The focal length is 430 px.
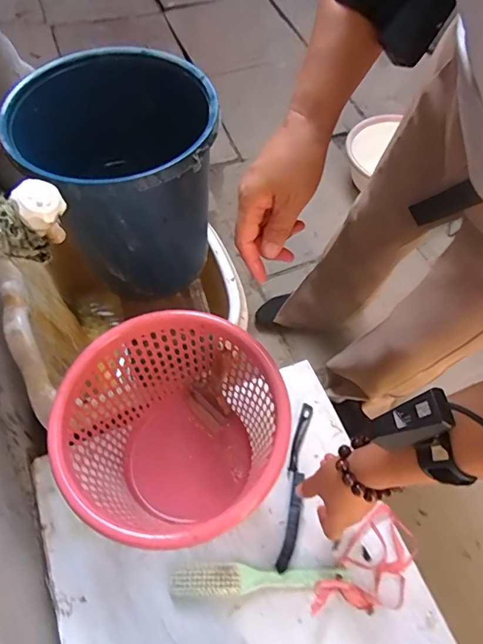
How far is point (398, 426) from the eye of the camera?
1.178 ft

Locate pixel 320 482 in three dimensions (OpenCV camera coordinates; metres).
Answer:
(0.092, 0.188, 0.507)

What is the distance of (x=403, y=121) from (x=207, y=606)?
2.391 feet

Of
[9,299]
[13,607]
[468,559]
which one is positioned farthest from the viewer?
[468,559]

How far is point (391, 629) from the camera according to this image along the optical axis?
0.548m

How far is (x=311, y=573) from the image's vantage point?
56.6 centimetres

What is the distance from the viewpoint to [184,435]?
65.0cm

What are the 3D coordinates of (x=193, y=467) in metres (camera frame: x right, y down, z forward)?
(-0.070, 0.209, 0.625)

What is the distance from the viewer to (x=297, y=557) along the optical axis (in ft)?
1.879

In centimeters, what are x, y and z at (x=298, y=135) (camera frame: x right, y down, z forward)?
(5.0, -16.5, 38.4)

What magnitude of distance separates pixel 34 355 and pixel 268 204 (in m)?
0.410

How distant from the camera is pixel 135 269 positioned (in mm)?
617

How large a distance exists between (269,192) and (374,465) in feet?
0.939

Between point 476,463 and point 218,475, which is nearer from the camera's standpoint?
point 476,463

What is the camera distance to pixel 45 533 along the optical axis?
59.2cm

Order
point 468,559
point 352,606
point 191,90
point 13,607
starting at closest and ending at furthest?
point 13,607, point 352,606, point 191,90, point 468,559

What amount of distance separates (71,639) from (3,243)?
486 millimetres

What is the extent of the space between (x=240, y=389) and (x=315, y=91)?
0.362 m

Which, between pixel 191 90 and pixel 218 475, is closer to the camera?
pixel 218 475

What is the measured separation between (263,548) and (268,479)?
23.4 centimetres

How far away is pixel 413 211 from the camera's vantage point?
61.0 cm

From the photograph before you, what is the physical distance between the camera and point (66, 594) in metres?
0.557

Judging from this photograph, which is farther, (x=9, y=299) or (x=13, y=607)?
(x=9, y=299)
